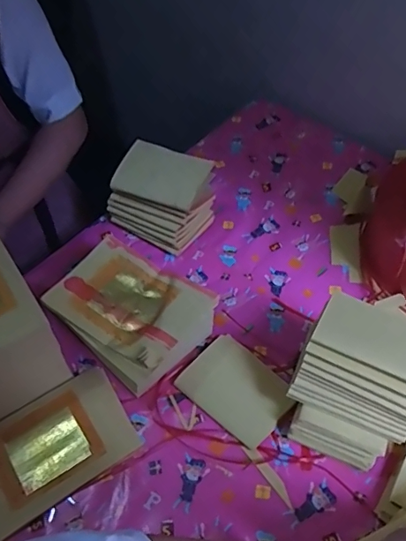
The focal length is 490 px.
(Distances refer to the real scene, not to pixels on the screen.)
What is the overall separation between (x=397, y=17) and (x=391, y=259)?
532 millimetres

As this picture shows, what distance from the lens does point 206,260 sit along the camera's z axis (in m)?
0.92

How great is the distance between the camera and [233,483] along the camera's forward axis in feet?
2.23

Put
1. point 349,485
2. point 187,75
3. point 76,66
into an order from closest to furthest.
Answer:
point 349,485
point 76,66
point 187,75

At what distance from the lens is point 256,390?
2.410ft

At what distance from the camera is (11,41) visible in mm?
779

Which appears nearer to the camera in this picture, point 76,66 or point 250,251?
point 250,251

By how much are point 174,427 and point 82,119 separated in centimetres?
56.7

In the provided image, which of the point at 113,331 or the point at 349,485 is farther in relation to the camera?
the point at 113,331

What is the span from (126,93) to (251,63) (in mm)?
454

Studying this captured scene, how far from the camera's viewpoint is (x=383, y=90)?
41.58 inches

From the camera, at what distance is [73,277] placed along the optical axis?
0.80 metres

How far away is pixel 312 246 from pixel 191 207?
0.24 m

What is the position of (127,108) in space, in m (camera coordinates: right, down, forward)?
(-0.237, -0.511, 1.611)

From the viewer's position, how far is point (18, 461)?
71.9 centimetres

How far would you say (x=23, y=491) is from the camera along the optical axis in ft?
2.29

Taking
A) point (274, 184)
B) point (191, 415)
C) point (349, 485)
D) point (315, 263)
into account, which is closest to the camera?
point (349, 485)

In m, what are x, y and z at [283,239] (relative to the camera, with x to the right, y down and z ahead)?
(0.152, -0.057, 0.927)

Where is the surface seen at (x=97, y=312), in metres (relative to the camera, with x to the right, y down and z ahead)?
(-0.160, 0.065, 0.756)

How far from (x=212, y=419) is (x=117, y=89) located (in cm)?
114.8

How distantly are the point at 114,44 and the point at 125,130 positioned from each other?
281 mm

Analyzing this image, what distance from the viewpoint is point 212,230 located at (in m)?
0.96

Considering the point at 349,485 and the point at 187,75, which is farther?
the point at 187,75
